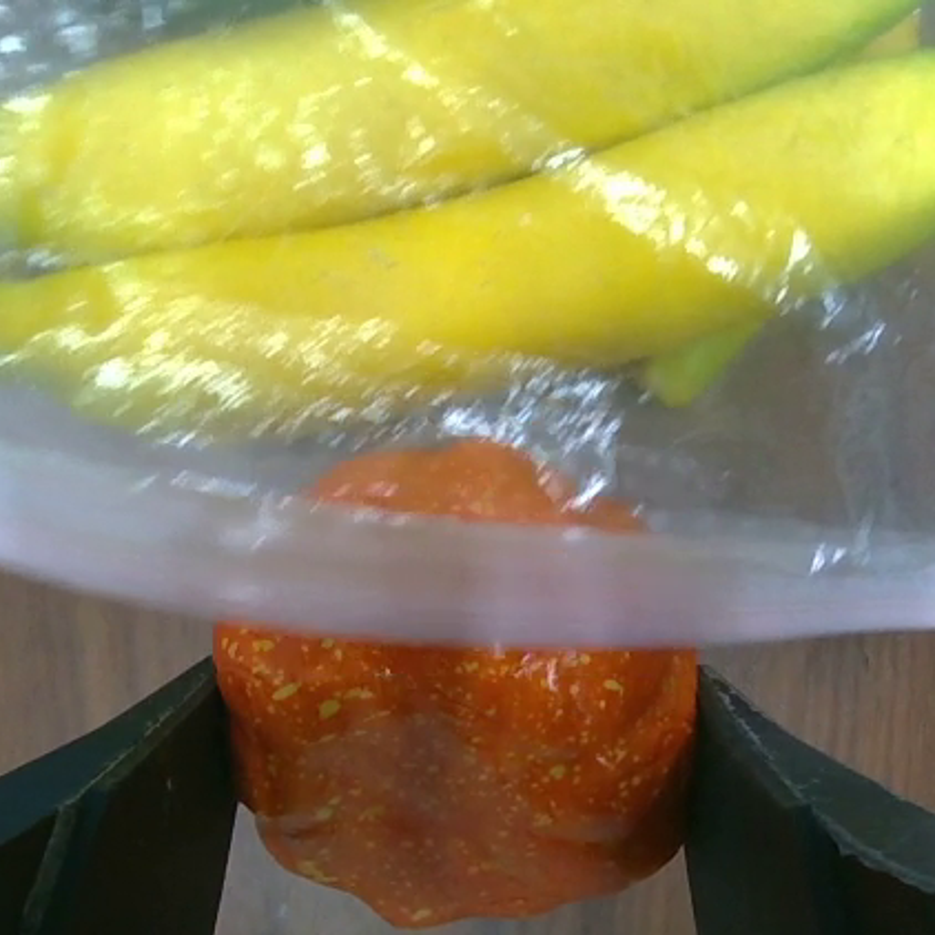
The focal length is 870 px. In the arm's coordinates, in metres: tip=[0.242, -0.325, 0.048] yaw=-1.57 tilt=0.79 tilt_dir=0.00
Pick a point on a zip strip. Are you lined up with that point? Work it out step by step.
Zip strip: pixel (453, 581)
Going straight down, the gripper lands at: (463, 681)
Error right in the picture ~ 0.000 m
Error up in the picture ~ 0.020 m
Picture right, in the arm's axes = (cos(yaw), sin(yaw)) = (cos(-1.57), sin(-1.57)) = (0.001, -1.000)
Picture up, in the arm's axes = (-sin(yaw), cos(yaw)) = (1.000, 0.001)
Move = error right * picture right + error up * picture up = 0.000 * (0.001, -1.000) + 0.020 * (1.000, 0.001) = (0.020, 0.000) m
Goal = tip + move = (0.242, -0.325) + (0.020, 0.000) = (0.262, -0.325) m
Length of the move = sqrt(0.020**2 + 0.000**2) = 0.02000 m
Lined up (within 0.02 m)? 0.02000 >= 0.02, so no
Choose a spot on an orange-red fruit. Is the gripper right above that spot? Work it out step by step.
Orange-red fruit: pixel (453, 820)
Going straight down, the gripper lands at: (463, 681)
Error right in the picture ~ 0.000 m
Error up in the picture ~ -0.013 m
Picture right, in the arm's axes = (cos(yaw), sin(yaw)) = (cos(-1.57), sin(-1.57)) = (0.001, -1.000)
Picture up, in the arm's axes = (-sin(yaw), cos(yaw)) = (1.000, 0.001)
Move = error right * picture right + error up * picture up = 0.000 * (0.001, -1.000) + (-0.013) * (1.000, 0.001) = (-0.013, 0.000) m
Goal = tip + move = (0.242, -0.325) + (-0.013, 0.000) = (0.229, -0.325) m
Length of the move = sqrt((-0.013)**2 + 0.000**2) = 0.013 m
Lined up (within 0.02 m)? 0.013 < 0.02, so yes
